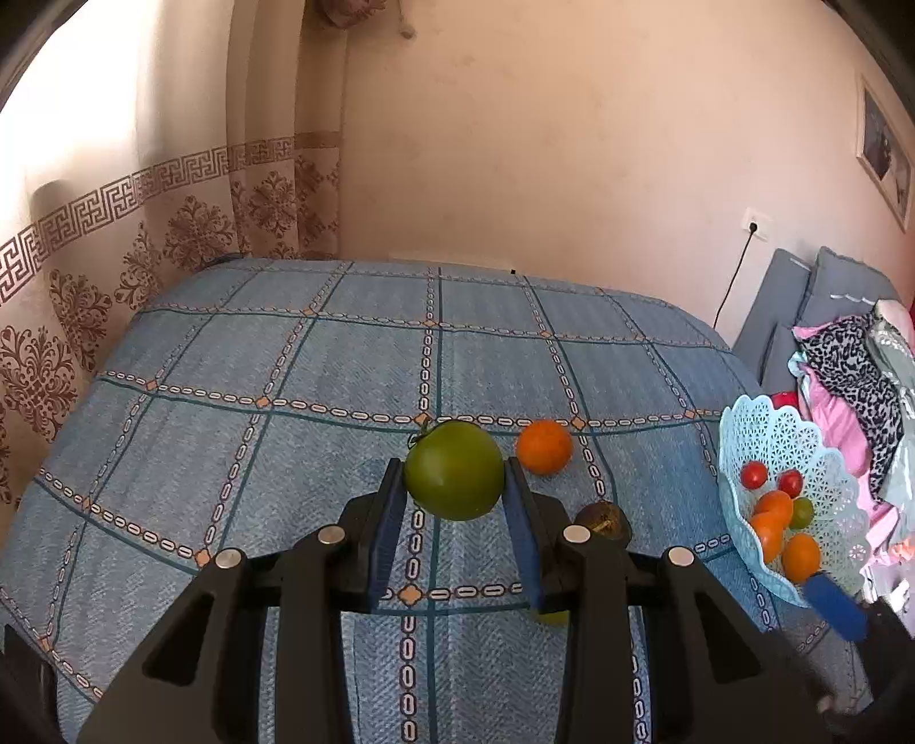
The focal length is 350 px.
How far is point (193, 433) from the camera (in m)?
0.21
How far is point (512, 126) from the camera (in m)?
0.82
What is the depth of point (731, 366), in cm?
36.6
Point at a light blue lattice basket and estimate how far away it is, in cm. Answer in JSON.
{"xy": [751, 416], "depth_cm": 24.2}
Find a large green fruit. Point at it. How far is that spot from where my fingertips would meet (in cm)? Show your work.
Where the fingertips would meet: pixel (453, 470), depth ≈ 13.1 cm
Large green fruit: pixel (452, 471), depth ≈ 10.8 cm
Forward = object depth - fingertip depth = 10.8 - 13.1 = -2.3 cm
Right of the fingertips ≈ 0.0 cm
Down from the fingertips ≈ -0.6 cm
Total distance = √(forward² + right² + down²) = √((-2.3)² + 0.0² + (-0.6)²) = 2.4 cm
